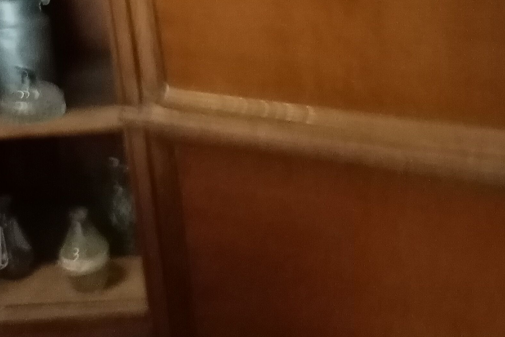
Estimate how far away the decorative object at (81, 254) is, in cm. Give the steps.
Opposite edges: (85, 207), (80, 291)
True size ~ 17.1 cm
Apparent size = sqrt((85 - 80)**2 + (291 - 207)**2) = 84 px
Focal length ~ 1010 px
Depth = focal length * true size / apparent size = 1010 * 17.1 / 84 = 205.6 cm
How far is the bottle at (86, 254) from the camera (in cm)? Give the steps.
Opposite edges: (85, 208), (80, 291)
True size ~ 17.0 cm
Apparent size = sqrt((85 - 80)**2 + (291 - 208)**2) = 83 px
Depth = focal length * true size / apparent size = 1010 * 17.0 / 83 = 206.9 cm
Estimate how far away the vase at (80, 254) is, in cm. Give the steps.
Opposite edges: (82, 206), (82, 291)
True size ~ 17.3 cm
Apparent size = 291 - 206 = 85 px
Depth = focal length * true size / apparent size = 1010 * 17.3 / 85 = 205.6 cm
